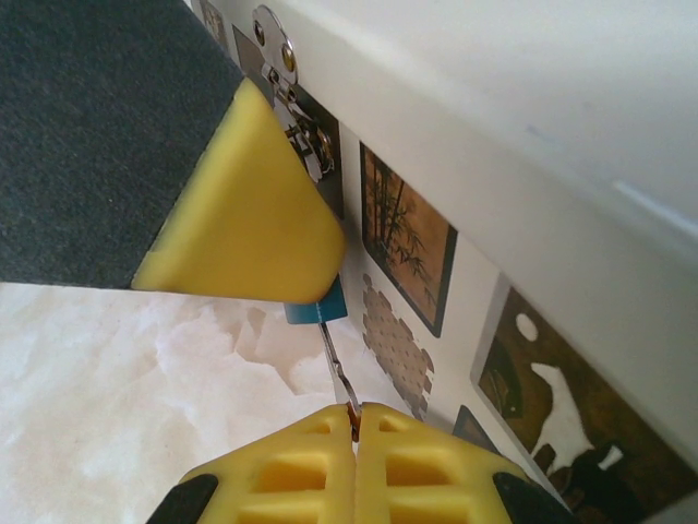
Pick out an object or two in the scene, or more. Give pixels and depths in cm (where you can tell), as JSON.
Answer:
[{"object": "thin metal key", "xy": [337, 367]}, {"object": "tiny blue padlock", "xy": [316, 312], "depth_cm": 9.5}]

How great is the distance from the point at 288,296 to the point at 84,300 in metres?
0.173

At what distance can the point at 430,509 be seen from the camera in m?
0.058

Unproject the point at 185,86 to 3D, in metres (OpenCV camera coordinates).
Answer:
(-0.023, -0.026, 0.061)

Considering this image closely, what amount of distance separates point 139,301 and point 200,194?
0.523ft

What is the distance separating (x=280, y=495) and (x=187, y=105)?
0.056m

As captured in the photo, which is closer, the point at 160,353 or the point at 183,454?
the point at 183,454

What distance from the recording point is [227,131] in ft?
0.208

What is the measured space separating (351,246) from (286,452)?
2.09 inches

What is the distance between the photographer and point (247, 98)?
6.4 cm

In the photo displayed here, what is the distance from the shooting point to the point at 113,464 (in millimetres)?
152

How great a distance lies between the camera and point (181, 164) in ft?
0.201

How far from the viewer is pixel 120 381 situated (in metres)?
0.174

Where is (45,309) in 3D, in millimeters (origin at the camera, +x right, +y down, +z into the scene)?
(-151, 21, 210)

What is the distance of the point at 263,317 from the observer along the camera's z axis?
0.178 m

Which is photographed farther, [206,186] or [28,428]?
[28,428]

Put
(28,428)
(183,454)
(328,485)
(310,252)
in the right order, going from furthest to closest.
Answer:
(28,428) → (183,454) → (310,252) → (328,485)

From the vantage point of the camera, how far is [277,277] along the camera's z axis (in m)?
0.078
